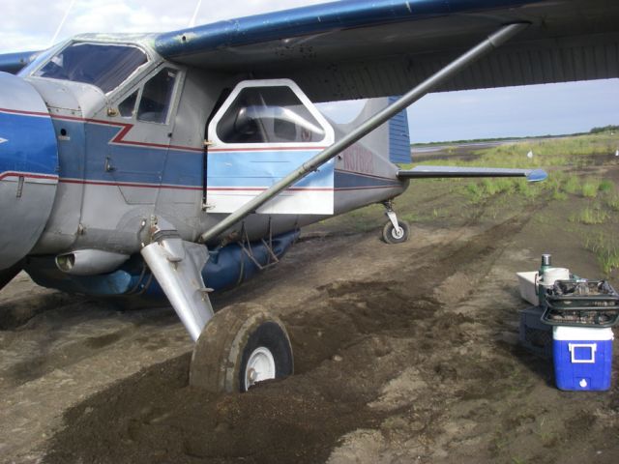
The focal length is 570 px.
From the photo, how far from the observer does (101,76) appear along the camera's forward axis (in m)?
4.73

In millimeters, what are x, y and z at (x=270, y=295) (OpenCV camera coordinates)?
(-498, 805, 7180)

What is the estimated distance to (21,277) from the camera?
8.58 metres

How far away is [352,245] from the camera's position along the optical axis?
424 inches

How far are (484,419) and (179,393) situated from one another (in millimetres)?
2036

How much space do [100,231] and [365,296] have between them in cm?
347

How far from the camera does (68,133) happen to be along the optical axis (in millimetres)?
4227

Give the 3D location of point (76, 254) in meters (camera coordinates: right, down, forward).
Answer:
(-1.83, 0.18, 4.44)

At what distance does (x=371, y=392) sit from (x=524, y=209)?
1122 cm

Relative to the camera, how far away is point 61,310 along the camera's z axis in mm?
6648

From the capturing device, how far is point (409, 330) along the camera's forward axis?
555 centimetres

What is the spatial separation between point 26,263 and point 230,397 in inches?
95.5

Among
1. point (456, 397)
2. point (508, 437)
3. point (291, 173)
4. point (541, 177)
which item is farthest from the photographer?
point (541, 177)

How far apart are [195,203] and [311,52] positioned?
1.86 m

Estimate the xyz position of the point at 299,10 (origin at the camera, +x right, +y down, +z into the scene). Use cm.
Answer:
(-9, -187, 475)

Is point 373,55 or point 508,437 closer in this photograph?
point 508,437

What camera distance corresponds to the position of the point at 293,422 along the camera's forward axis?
3373 mm

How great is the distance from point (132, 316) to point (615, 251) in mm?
6695

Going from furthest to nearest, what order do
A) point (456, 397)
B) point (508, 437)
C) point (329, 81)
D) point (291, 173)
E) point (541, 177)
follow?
1. point (541, 177)
2. point (329, 81)
3. point (291, 173)
4. point (456, 397)
5. point (508, 437)

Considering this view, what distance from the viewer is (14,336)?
5648 millimetres

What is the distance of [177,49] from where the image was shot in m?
5.04

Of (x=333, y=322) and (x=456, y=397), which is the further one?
(x=333, y=322)

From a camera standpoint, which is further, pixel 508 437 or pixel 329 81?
pixel 329 81
